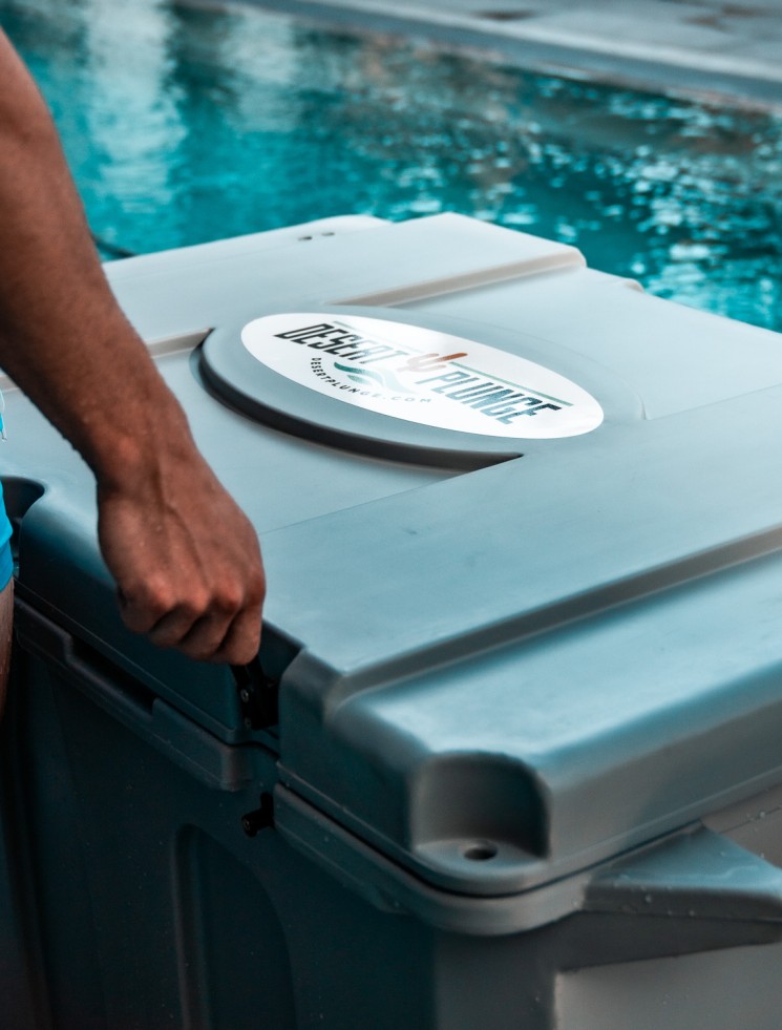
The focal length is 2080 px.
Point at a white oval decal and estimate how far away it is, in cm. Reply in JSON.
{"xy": [421, 376], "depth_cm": 162.3}
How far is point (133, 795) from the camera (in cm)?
144.0
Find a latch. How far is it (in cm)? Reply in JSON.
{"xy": [256, 696], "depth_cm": 125.1}
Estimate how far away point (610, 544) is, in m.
1.307
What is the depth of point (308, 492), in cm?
141.7
